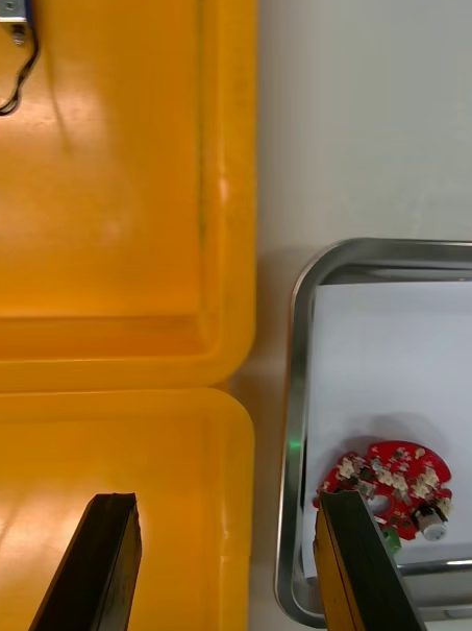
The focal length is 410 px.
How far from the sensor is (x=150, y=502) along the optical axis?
0.272 m

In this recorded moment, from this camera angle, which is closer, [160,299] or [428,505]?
[160,299]

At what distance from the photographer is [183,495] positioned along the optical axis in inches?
10.80

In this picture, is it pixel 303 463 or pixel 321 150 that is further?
pixel 303 463

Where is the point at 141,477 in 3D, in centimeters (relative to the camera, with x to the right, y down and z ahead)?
(-6.2, 10.6, 26.8)

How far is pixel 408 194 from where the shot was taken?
0.250m

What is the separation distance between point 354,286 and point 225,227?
113 mm

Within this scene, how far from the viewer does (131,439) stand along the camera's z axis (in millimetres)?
261

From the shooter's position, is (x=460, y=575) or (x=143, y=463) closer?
(x=143, y=463)

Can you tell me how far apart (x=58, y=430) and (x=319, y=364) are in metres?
0.169

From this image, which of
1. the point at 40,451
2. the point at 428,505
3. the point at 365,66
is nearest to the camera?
the point at 365,66

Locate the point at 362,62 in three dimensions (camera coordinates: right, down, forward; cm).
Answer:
(7.2, -14.5, 23.1)

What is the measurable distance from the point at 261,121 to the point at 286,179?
0.035 m

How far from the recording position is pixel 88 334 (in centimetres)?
22.2

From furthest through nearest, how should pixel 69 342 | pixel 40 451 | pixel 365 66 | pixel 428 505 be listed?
1. pixel 428 505
2. pixel 40 451
3. pixel 365 66
4. pixel 69 342

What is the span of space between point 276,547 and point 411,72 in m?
0.300

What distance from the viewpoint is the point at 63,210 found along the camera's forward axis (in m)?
0.228

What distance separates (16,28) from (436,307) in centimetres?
28.2

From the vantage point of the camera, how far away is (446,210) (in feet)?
0.836

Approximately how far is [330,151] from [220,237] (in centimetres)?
10.9

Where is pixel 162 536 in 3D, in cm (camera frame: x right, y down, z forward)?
(-5.1, 15.1, 27.9)

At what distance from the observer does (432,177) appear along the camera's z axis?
0.250 meters

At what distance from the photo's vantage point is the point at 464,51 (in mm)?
237
